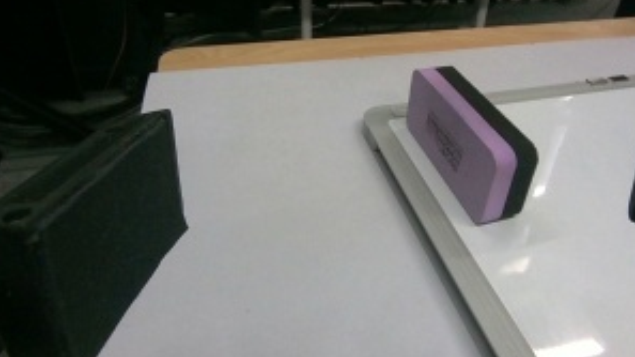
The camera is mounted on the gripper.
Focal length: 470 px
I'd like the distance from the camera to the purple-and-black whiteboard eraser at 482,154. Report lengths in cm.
25.2 centimeters
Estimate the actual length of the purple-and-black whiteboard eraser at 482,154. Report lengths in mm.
110 millimeters
